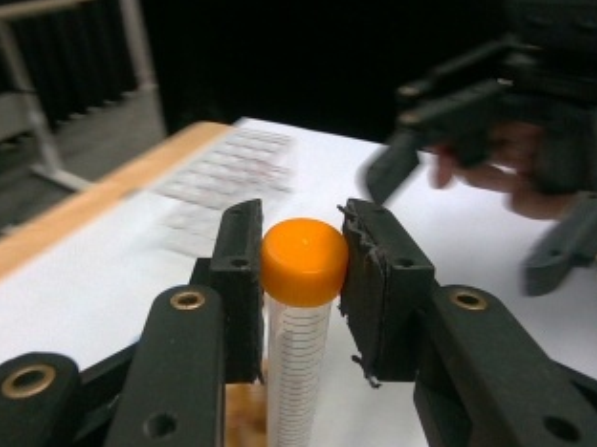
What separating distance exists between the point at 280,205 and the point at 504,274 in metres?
0.24

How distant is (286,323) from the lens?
10.3cm

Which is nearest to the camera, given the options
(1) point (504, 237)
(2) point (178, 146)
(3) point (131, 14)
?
(1) point (504, 237)

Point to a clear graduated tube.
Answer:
(297, 365)

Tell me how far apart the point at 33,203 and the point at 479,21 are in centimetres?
167.6

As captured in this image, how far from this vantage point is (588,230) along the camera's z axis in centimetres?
15.9

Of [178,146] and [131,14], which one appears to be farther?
[131,14]

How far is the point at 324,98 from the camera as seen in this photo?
3.739 feet

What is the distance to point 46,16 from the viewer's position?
1.98m

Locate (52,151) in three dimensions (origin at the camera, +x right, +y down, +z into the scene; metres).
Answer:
(-1.061, -0.310, 1.703)

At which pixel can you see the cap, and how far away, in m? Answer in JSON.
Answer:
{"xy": [303, 262], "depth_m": 0.095}

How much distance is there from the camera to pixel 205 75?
1378 mm

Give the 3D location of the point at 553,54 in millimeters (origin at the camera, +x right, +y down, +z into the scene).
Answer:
(122, -81, 208)

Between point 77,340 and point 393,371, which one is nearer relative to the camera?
point 393,371

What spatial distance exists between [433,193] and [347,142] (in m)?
0.17

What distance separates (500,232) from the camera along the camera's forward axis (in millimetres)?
454

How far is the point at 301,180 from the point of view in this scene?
539mm

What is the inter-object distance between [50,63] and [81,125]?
1.145ft

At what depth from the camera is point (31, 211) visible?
157.5 cm
